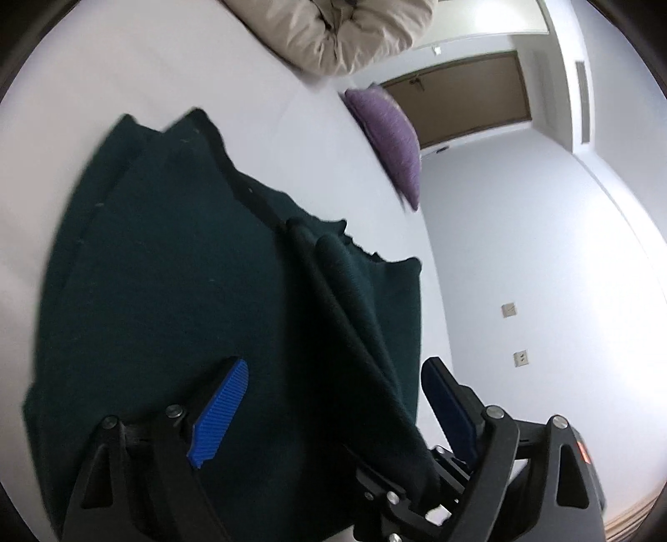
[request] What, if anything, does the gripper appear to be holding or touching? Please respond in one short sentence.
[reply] The gripper appears to be touching a piece of dark green fabric.
[request] What depth does the camera see the spot seen at (x=166, y=271) at? (Unit: inches) Leave out the unit.
[reply] 3.8
[request] Which object lies further away from the lens, the brown door seen at (x=458, y=99) or the purple cushion seen at (x=392, y=133)?
[reply] brown door
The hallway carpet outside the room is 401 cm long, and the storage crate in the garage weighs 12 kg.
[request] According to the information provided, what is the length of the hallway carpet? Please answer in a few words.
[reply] 401 cm
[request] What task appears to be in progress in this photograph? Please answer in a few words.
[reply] Folding or arranging a dark cloth item
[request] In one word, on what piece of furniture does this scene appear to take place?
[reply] Bed
